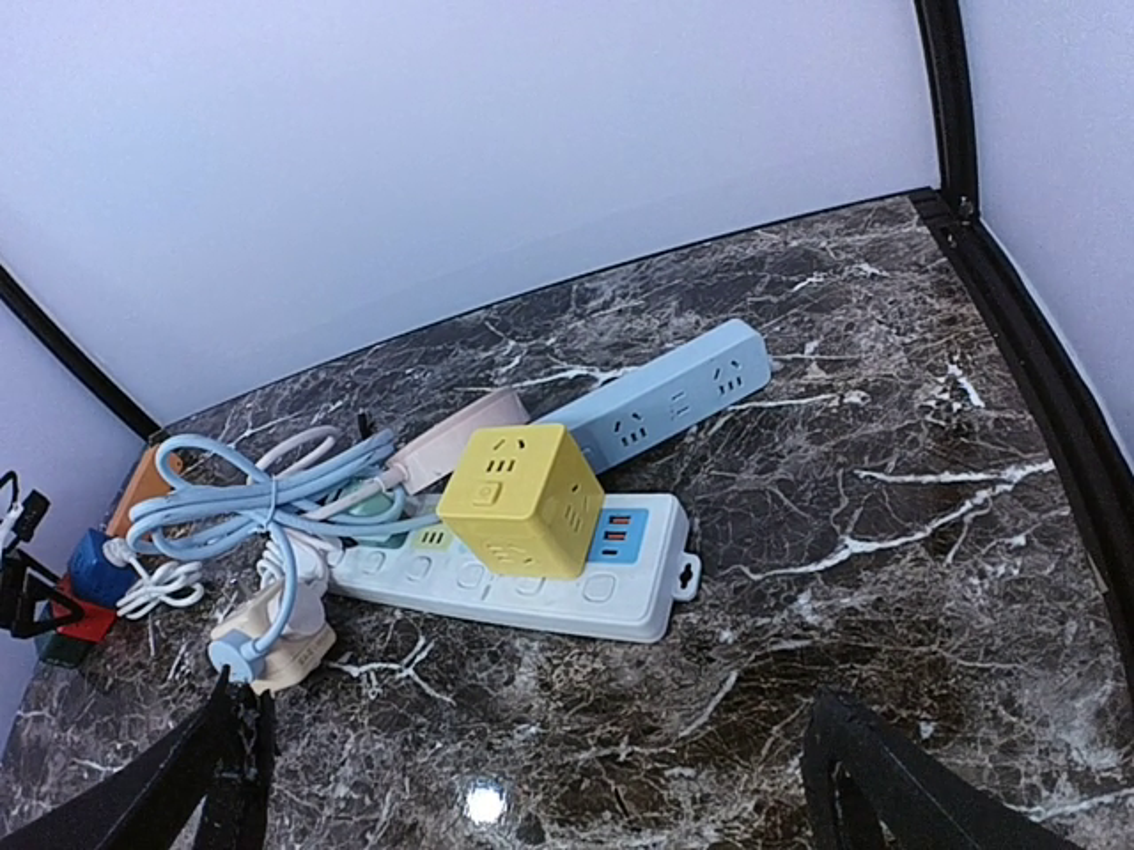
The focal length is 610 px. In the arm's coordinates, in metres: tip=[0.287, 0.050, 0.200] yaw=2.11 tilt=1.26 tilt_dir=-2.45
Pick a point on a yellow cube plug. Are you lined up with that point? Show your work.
Yellow cube plug: pixel (521, 500)
Spot straight below the gripper: (739, 827)
Offset right in the picture: about -0.065 m
Offset up in the picture: about 0.146 m
Picture right, in the arm's axes = (cos(yaw), sin(yaw)) = (cos(2.11), sin(2.11)) = (-0.513, 0.858)
Picture up, in the arm's axes = (-sin(yaw), cos(yaw)) = (-0.858, -0.513)
Move = offset right * picture right + offset up * picture up = -0.065 * (-0.513, 0.858) + 0.146 * (-0.858, -0.513) = (-0.092, -0.131) m
Target = tip + move = (0.287, 0.050) + (-0.092, -0.131) = (0.195, -0.081) m
Distance to move = sqrt((-0.092)^2 + (-0.131)^2) = 0.160 m
Lined up (within 0.02 m)? 0.160 >= 0.02, so no
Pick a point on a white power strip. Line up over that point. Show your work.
White power strip: pixel (621, 601)
Spot straight below the gripper: (739, 827)
Offset right in the picture: about -0.039 m
Offset up in the picture: about 0.116 m
Picture right, in the arm's axes = (cos(yaw), sin(yaw)) = (cos(2.11), sin(2.11)) = (-0.513, 0.858)
Picture up, in the arm's axes = (-sin(yaw), cos(yaw)) = (-0.858, -0.513)
Move = offset right * picture right + offset up * picture up = -0.039 * (-0.513, 0.858) + 0.116 * (-0.858, -0.513) = (-0.080, -0.093) m
Target = tip + move = (0.287, 0.050) + (-0.080, -0.093) = (0.207, -0.043) m
Distance to move = sqrt((-0.080)^2 + (-0.093)^2) = 0.123 m
Already lined up (within 0.02 m)? 0.123 >= 0.02, so no
